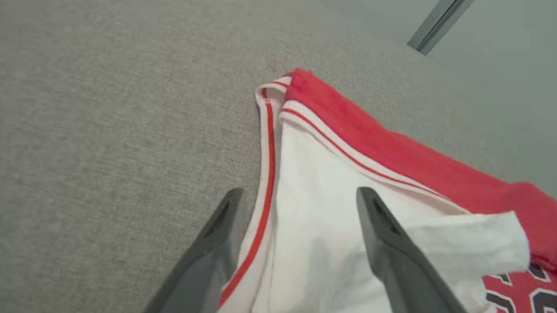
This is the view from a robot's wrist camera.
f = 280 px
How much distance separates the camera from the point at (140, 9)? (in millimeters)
207 millimeters
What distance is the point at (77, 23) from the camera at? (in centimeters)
18.0 centimeters
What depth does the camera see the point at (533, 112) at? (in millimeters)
740 millimeters
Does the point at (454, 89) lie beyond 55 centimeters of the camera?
no
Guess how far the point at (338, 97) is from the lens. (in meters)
0.190 meters
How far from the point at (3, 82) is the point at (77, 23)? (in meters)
0.058 meters
